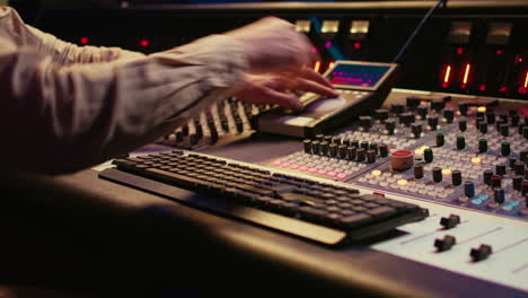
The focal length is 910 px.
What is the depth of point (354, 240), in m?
0.99
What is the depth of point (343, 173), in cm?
121.4
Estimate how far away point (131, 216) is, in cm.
111.8
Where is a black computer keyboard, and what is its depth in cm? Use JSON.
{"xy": [266, 195], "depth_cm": 108.1}
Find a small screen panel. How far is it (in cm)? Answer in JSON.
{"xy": [358, 75], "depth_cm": 152.4}
